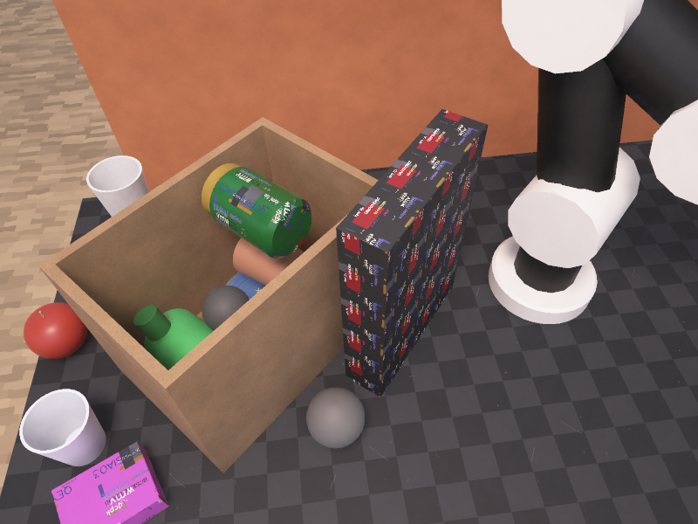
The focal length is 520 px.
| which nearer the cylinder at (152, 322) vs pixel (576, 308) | cylinder at (152, 322) |
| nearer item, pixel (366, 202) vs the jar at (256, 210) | pixel (366, 202) |
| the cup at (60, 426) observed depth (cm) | 61 |
